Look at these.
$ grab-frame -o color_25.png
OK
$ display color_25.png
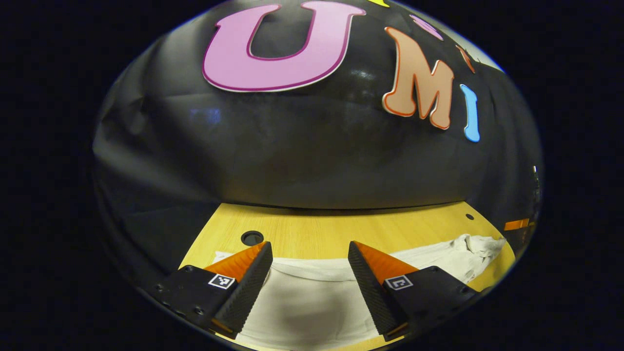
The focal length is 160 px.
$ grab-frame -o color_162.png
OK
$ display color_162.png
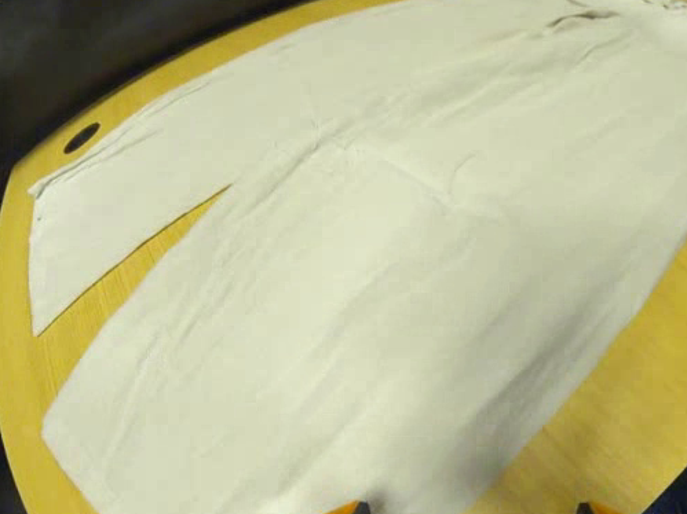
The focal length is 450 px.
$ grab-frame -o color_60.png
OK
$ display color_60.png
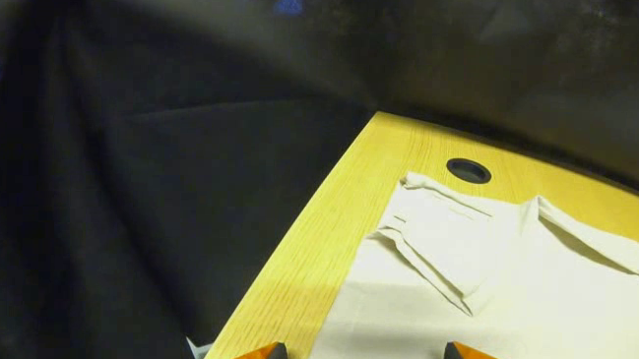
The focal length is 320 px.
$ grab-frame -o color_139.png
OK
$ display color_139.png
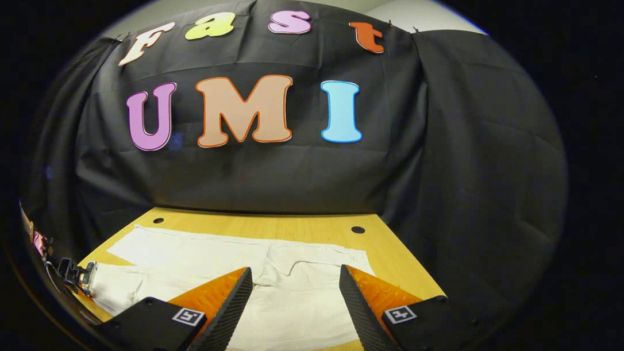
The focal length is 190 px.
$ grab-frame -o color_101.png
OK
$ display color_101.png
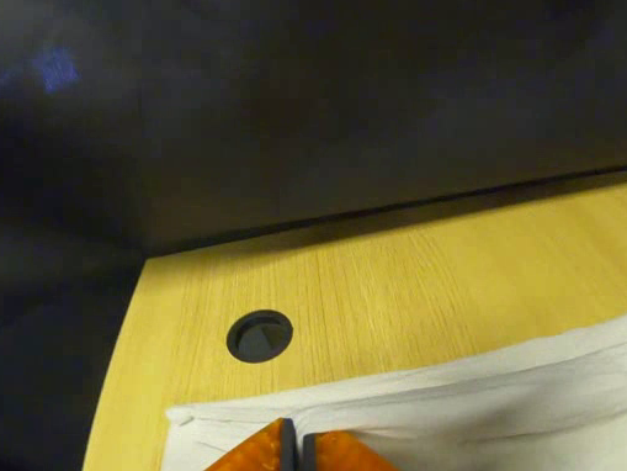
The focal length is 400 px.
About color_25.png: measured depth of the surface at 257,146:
11.8 in.
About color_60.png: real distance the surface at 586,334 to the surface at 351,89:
15.7 in.
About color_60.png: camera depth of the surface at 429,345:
5.3 in.
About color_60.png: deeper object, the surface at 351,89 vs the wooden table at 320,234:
The surface at 351,89.
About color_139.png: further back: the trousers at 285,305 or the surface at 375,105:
The surface at 375,105.
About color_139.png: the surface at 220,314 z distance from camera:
2.4 in.
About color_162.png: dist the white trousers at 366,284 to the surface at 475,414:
3.3 in.
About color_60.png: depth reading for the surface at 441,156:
13.6 in.
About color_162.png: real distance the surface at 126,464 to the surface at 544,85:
14.9 in.
